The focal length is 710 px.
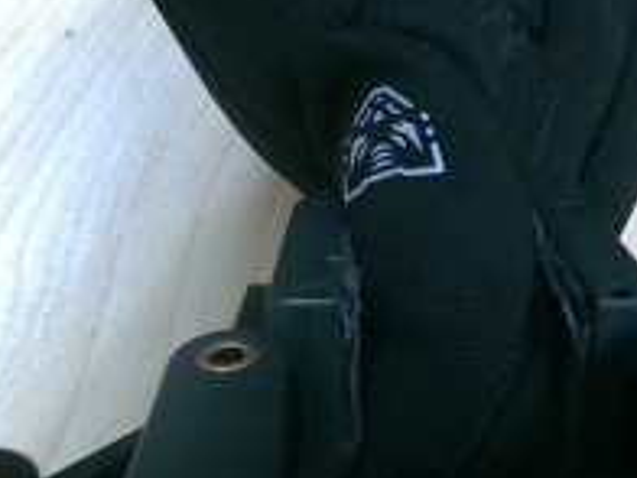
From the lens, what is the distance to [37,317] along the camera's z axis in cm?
16.7

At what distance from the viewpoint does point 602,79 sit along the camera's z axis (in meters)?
0.12

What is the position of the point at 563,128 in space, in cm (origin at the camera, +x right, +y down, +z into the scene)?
(4.1, -1.8, 11.4)

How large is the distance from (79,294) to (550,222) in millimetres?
115

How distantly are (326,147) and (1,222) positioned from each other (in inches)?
3.74

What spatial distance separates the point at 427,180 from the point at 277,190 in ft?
0.30

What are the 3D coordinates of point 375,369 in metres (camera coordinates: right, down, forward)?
(0.007, 0.017, 0.089)

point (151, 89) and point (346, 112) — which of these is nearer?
point (346, 112)

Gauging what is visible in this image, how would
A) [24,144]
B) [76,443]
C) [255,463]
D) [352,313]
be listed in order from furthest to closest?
[24,144], [76,443], [352,313], [255,463]

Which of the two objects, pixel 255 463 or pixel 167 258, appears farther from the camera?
pixel 167 258

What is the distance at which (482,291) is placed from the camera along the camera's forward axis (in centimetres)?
8.9

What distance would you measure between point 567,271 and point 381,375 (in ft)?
0.09

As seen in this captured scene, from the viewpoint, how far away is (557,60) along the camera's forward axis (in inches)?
4.61

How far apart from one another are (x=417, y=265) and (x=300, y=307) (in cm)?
1.9

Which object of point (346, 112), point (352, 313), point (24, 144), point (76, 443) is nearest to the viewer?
point (352, 313)

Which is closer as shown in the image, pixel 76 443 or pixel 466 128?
pixel 466 128

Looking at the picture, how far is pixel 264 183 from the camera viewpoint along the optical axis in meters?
0.18

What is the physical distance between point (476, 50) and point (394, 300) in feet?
0.15

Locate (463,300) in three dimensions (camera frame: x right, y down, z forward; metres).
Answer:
(0.019, 0.008, 0.088)

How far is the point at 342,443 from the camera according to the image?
0.08 meters

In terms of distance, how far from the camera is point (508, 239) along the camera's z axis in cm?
9.1

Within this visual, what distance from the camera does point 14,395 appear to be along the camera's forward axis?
161 mm

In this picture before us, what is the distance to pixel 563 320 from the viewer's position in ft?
0.27
